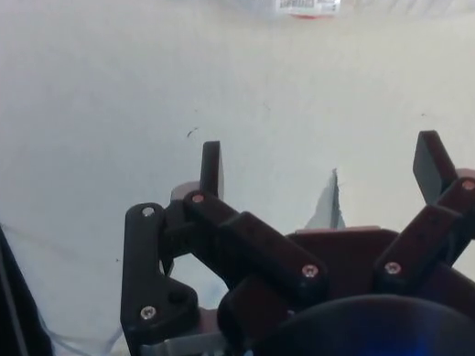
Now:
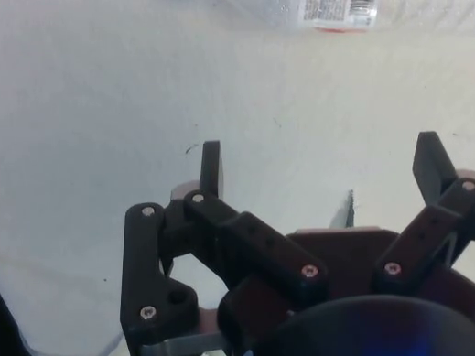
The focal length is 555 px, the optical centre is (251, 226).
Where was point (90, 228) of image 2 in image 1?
[103, 209]
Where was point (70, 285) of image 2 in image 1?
[85, 266]
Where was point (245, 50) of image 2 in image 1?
[236, 41]
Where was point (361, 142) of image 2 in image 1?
[341, 123]
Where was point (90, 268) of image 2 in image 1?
[103, 248]
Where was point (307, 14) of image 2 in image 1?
[283, 2]
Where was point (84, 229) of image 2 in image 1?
[98, 210]
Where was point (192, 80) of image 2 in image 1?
[191, 68]
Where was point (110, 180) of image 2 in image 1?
[121, 163]
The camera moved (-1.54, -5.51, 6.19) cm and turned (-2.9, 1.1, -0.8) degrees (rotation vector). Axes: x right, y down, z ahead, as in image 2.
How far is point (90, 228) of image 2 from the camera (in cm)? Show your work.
Match in image 1: (103, 209)
Lens distortion: small
Without the rotation = (103, 209) rotated by (2.9, -1.1, 0.8) degrees = (92, 178)
Parallax in y = 178 - 228 = -50 px
Pixels from centre = 178 - 226 = -48 px
Depth = (focal length * move down - pixels from centre * move ahead) / parallax = (555 * (-5.51) - (-48) * 6.19) / (-50) = (-3058.05 - (-297.12)) / (-50) = -2760.93 / (-50) = 55.2 cm
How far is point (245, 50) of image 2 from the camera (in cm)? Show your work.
Match in image 1: (236, 41)
Lens distortion: small
Without the rotation = (236, 41) rotated by (2.9, -1.1, 0.8) degrees = (228, 9)
Parallax in y = 9 - 50 = -41 px
Pixels from centre = 9 - 226 = -217 px
Depth = (focal length * move down - pixels from centre * move ahead) / parallax = (555 * (-5.51) - (-217) * 6.19) / (-41) = (-3058.05 - (-1343.23)) / (-41) = -1714.82 / (-41) = 41.8 cm
